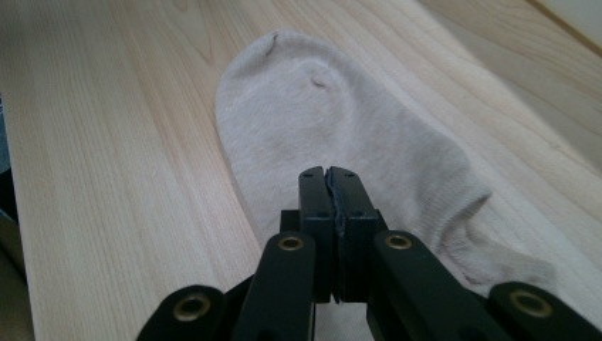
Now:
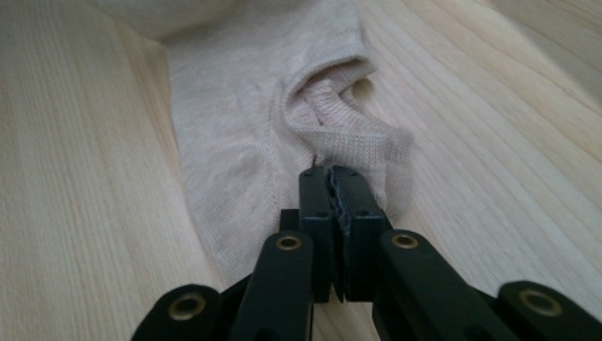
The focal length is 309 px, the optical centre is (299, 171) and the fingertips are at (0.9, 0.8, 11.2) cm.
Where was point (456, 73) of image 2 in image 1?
[451, 128]
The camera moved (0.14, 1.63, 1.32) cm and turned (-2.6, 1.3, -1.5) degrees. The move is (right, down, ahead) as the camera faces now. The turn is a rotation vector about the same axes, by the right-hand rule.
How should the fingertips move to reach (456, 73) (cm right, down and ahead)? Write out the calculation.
Match in image 1: (451, 128)
Lens distortion: small
Corrected for the turn = (451, 128) rotated by (2.6, -1.3, 1.5) degrees = (445, 118)
Shift in y = 118 - 73 = 45 px
Pixels from centre = 118 - 171 = -53 px
Depth = (focal length * move down - pixels from centre * move ahead) / shift = (309 * 1.63 - (-53) * 1.32) / 45 = (503.67 - (-69.96)) / 45 = 573.63 / 45 = 12.7 cm
Right of the camera = (x - centre x) * depth / focal length = (456 - 299) * 12.7 / 309 = 6.5 cm
Down from the camera = (y - centre y) * depth / focal length = (73 - 171) * 12.7 / 309 = -4.0 cm
Offset = (right, down, depth) - fingertips = (6.5, -4.0, 12.7) - (0.9, 0.8, 11.2) = (5.6, -4.8, 1.5) cm
Between the fingers? no
